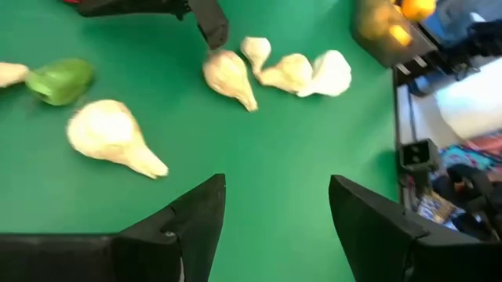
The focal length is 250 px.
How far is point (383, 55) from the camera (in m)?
0.489
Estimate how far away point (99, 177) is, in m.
0.181
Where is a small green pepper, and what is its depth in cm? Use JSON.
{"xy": [58, 81], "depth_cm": 17.0}
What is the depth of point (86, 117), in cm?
15.8
